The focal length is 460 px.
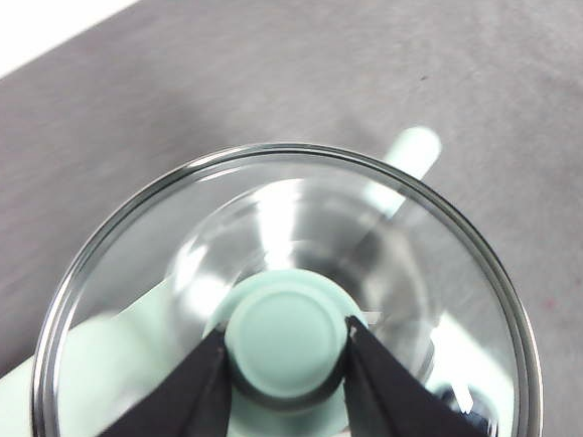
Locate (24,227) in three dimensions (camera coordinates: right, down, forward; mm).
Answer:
(-247, 8, 424)

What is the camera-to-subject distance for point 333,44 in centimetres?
51.3

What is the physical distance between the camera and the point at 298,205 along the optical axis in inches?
7.33

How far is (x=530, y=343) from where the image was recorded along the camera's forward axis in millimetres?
151

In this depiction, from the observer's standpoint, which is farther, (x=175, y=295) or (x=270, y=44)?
(x=270, y=44)

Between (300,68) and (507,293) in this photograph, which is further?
(300,68)

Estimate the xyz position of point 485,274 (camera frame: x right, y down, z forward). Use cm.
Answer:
(6.8, 2.0, 16.0)

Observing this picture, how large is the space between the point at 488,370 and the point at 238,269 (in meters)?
0.15

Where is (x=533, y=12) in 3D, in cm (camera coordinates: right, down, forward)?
(27.9, -23.8, 53.6)

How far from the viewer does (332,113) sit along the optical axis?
47.9cm

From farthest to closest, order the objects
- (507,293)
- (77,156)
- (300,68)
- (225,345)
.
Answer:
(300,68)
(77,156)
(507,293)
(225,345)

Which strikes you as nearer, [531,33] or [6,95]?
[6,95]

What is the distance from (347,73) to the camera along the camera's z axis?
1.636 feet

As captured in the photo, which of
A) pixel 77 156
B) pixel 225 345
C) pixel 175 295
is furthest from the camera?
pixel 77 156

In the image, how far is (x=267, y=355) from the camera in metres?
0.11

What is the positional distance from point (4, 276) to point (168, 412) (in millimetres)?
402

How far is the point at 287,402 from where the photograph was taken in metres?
0.10

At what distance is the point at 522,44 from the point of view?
0.52 meters

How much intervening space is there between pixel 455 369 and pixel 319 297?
0.16 meters

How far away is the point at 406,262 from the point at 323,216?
37 mm

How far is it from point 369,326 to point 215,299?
0.06m

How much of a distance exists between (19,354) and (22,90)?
276mm

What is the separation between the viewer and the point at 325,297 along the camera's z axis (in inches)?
4.45
